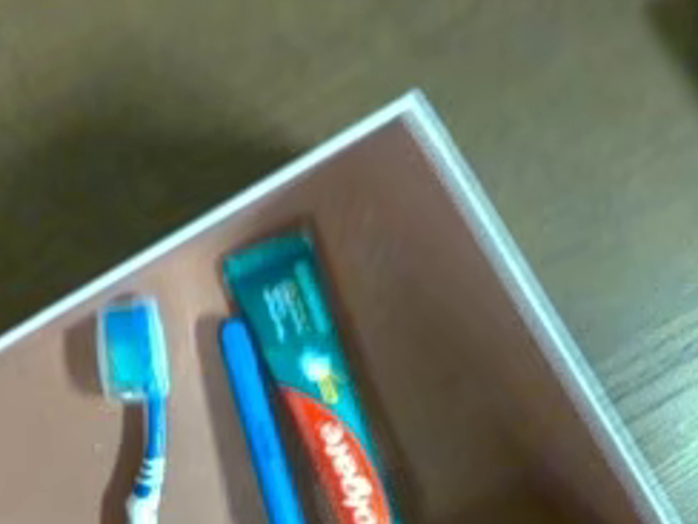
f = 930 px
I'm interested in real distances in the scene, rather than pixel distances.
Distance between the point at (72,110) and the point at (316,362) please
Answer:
13.1 cm
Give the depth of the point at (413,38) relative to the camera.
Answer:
37.8 cm
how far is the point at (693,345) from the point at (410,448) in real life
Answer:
12.3 cm
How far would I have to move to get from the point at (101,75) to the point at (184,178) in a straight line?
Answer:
5.0 cm
